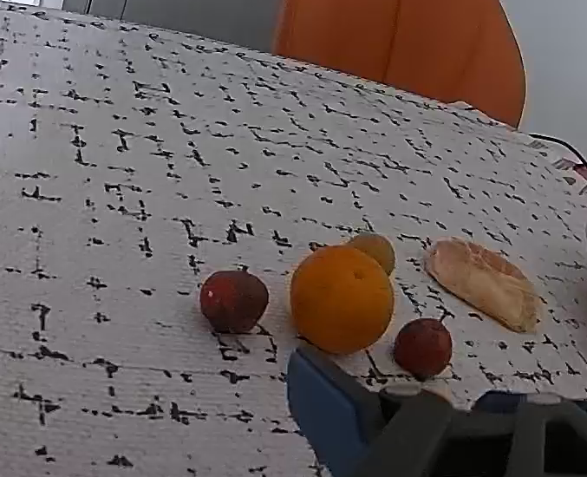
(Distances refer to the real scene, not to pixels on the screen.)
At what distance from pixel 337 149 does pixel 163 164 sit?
149 millimetres

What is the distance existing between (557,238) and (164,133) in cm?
31.0

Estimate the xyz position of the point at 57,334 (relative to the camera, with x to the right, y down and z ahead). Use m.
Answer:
(-0.077, 0.032, 0.201)

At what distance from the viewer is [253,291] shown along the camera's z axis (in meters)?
0.23

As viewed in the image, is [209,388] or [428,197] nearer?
[209,388]

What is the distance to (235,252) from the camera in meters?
0.28

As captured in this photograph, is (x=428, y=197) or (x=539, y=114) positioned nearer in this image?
(x=428, y=197)

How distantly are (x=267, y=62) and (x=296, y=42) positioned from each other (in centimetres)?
21.6

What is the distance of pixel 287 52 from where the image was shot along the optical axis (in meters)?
0.74

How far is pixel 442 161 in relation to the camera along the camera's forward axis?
1.647ft

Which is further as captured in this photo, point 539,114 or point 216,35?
point 216,35

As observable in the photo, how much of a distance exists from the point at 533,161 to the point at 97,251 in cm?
49.8

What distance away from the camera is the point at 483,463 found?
0.09 metres

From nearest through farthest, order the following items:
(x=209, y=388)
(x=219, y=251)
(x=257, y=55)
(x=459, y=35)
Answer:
(x=209, y=388) → (x=219, y=251) → (x=257, y=55) → (x=459, y=35)

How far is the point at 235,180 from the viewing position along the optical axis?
329 millimetres

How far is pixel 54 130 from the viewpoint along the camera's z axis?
308 mm

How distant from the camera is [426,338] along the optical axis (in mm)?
260

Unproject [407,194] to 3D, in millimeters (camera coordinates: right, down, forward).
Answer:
(73, -27, 405)

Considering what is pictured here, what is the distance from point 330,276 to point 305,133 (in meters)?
0.20

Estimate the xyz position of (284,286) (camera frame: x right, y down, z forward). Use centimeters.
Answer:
(-0.4, 2.1, 27.9)

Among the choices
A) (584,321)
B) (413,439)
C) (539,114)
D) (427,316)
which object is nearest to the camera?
(413,439)

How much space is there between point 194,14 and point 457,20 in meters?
0.98

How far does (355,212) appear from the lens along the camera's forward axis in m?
0.36
